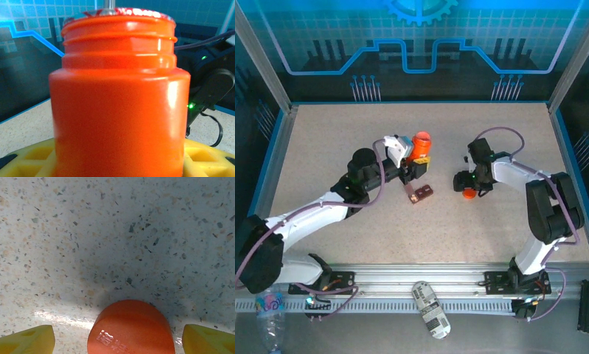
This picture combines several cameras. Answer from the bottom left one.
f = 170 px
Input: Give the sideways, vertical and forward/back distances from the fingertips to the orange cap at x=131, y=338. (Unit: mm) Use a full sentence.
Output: Using the gripper's own axes, the move from the fingertips to the orange cap at x=131, y=338 is 8 mm right, 3 mm down and 1 mm back.
